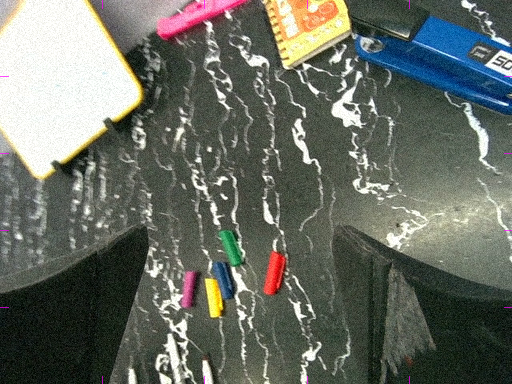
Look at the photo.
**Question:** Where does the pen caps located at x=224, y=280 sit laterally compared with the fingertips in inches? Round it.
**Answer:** Left by 1 in.

